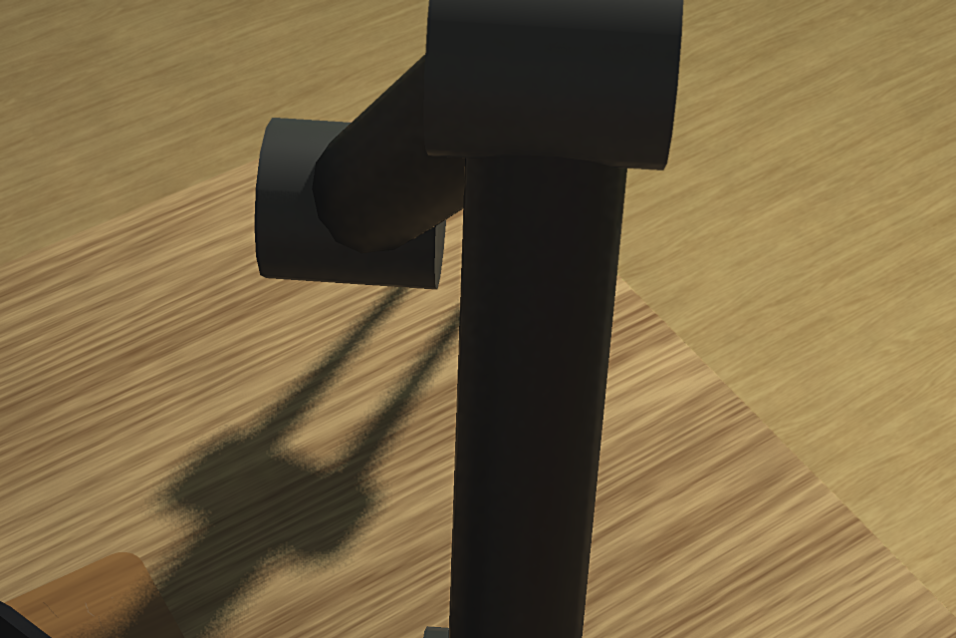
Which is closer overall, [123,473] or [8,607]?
[8,607]

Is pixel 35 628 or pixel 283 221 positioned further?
pixel 35 628

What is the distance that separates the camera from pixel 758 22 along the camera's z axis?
2.700m

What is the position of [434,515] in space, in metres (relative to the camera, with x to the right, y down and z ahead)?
(-0.026, 0.116, 0.988)

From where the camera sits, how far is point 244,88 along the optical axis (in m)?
2.569

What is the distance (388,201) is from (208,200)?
50.4cm

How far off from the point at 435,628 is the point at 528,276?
9.29 inches

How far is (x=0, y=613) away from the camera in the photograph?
2.929ft

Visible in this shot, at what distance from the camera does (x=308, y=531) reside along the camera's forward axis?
0.979 m

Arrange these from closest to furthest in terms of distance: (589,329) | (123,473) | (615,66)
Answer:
(615,66), (589,329), (123,473)

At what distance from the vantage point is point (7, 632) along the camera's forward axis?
2.961 feet

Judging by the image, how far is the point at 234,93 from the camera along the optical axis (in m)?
2.560

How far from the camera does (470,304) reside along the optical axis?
0.617 m

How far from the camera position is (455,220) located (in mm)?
1154

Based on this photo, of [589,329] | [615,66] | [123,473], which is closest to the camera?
[615,66]

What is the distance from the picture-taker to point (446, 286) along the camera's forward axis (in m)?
1.112

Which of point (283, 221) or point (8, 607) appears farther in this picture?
point (8, 607)

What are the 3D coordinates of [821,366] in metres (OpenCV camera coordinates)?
(0.452, 0.062, 2.211)

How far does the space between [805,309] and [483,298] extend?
173.0 cm

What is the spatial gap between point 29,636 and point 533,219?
44.6 centimetres

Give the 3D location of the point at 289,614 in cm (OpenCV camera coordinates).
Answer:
(-10.6, 16.6, 94.1)

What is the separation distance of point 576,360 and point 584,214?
6.2 cm

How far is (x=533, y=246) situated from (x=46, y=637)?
1.419 ft
